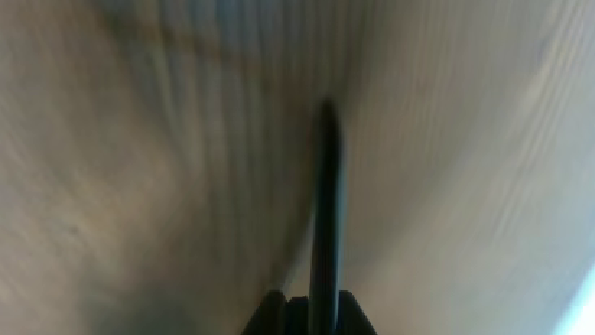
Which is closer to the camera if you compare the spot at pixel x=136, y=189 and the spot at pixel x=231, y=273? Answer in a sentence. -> The spot at pixel x=136, y=189 is in front.
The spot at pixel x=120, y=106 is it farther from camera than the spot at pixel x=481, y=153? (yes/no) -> No.
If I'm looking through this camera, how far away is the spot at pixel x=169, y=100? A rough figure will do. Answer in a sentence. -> Its depth is about 127 mm.
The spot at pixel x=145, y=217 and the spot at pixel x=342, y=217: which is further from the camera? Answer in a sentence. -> The spot at pixel x=342, y=217 sits farther back.
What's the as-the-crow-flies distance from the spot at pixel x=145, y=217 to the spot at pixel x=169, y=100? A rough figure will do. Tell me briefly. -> Estimated: 40 mm.
